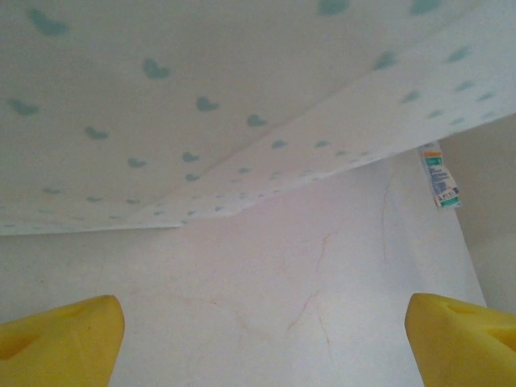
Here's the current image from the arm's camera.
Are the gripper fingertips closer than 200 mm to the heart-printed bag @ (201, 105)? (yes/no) yes
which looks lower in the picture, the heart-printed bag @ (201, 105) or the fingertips the fingertips
